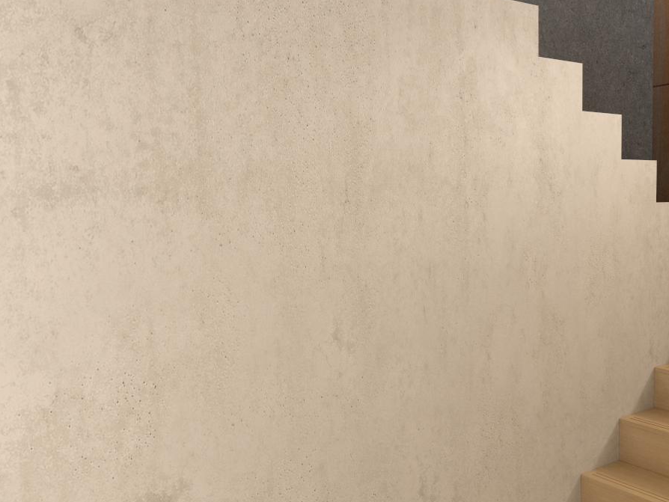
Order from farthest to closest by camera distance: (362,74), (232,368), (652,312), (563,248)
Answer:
(652,312) > (563,248) > (362,74) > (232,368)

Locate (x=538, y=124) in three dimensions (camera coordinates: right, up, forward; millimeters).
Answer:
(746, 462, 2418)

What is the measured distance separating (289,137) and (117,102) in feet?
1.56

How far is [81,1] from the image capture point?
61.5 inches

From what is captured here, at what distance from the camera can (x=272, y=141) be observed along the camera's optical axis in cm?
184

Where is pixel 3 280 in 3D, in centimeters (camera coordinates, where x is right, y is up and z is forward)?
(-74, -7, 150)

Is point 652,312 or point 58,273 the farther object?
point 652,312

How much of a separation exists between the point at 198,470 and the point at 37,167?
0.87 meters

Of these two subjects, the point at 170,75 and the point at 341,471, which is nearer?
the point at 170,75

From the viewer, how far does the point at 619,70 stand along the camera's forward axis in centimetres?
394

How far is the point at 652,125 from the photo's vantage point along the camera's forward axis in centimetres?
415

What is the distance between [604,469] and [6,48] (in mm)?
2562

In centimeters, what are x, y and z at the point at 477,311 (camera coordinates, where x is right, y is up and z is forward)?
(49, -21, 229)

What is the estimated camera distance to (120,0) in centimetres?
161

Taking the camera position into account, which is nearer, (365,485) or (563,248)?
(365,485)

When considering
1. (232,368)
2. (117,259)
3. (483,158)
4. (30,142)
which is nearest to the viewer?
(30,142)

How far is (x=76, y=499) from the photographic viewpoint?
1603 millimetres

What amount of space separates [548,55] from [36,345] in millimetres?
3058

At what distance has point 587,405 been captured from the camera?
2646 mm

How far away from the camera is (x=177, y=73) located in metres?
1.69

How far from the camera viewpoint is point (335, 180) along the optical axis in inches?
77.1

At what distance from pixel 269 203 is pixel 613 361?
1.70m

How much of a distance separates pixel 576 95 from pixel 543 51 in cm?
118
